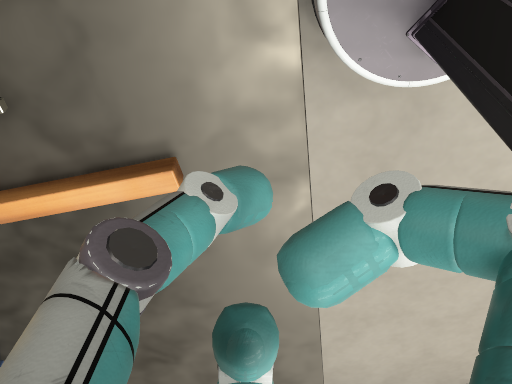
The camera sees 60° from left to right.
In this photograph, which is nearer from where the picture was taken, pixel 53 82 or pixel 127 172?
pixel 53 82

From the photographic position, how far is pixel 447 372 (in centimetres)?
247.3

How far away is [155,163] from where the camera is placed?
40.5 cm

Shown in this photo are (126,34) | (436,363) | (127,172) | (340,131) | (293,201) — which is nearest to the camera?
(126,34)

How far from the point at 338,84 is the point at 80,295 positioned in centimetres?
139.8

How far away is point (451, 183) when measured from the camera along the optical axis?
1639 millimetres

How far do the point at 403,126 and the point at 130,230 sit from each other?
151.7 centimetres

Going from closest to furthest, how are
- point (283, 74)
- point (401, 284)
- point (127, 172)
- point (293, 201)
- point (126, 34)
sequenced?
point (126, 34) → point (283, 74) → point (127, 172) → point (293, 201) → point (401, 284)

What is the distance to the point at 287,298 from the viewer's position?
540 millimetres

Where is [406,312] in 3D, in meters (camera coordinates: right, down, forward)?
(0.724, 0.579, 2.123)

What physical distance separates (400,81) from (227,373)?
113.4 cm

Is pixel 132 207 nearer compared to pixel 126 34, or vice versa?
pixel 126 34

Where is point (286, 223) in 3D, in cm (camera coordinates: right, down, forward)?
(3.2, 3.3, 46.3)

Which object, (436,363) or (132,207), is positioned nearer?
(132,207)

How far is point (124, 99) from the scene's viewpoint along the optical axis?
0.37 metres

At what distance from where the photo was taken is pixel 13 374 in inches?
2.11

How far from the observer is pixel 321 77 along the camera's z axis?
53.98 inches

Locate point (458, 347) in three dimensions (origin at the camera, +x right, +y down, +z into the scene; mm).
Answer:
(1063, 816, 2318)

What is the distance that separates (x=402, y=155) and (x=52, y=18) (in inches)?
55.02

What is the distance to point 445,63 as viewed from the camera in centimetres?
88.2

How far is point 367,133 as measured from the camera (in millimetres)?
1499

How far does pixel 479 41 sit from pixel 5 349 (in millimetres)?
935

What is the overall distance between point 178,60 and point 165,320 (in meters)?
0.35
